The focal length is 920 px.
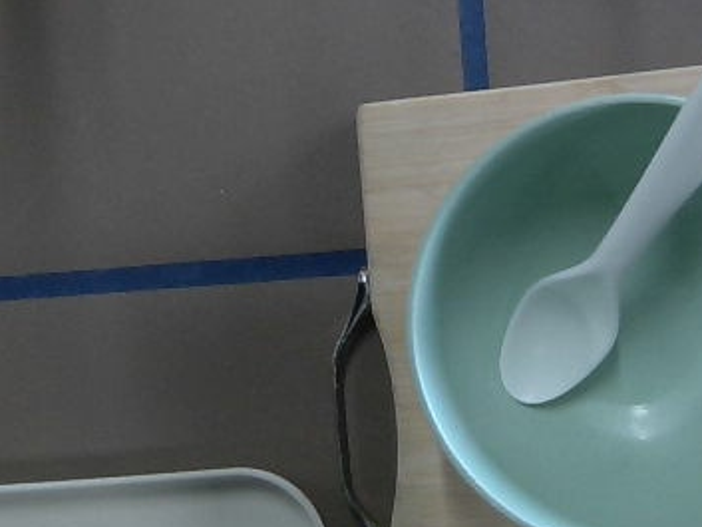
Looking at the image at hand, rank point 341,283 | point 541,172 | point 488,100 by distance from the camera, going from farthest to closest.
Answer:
1. point 341,283
2. point 488,100
3. point 541,172

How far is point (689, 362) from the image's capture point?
0.995 ft

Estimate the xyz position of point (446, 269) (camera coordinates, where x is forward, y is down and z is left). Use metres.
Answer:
(0.289, 0.002, -0.030)

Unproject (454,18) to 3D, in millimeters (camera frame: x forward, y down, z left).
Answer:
(365, -98, -41)

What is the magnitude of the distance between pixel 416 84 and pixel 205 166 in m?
0.092

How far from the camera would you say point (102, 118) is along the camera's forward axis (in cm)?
38.9

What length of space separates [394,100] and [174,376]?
142mm

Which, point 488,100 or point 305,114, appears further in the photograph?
point 305,114

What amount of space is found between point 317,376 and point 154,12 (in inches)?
6.46

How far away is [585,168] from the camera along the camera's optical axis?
294 mm

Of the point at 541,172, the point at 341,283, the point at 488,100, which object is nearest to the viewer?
the point at 541,172

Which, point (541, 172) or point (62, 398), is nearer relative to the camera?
point (541, 172)

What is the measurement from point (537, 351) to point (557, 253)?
0.114 feet

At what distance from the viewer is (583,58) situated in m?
0.355

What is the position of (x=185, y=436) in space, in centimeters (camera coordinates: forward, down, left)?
(37.6, 6.9, 6.5)

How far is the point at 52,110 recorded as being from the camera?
1.290 ft

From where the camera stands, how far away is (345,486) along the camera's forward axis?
14.19 inches

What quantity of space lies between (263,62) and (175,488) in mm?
174

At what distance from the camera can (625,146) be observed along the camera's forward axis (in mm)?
284

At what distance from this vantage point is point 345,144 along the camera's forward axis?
370 mm

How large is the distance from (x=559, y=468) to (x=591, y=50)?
6.48 inches

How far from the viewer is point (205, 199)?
0.380 meters

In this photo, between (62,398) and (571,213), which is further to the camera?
(62,398)
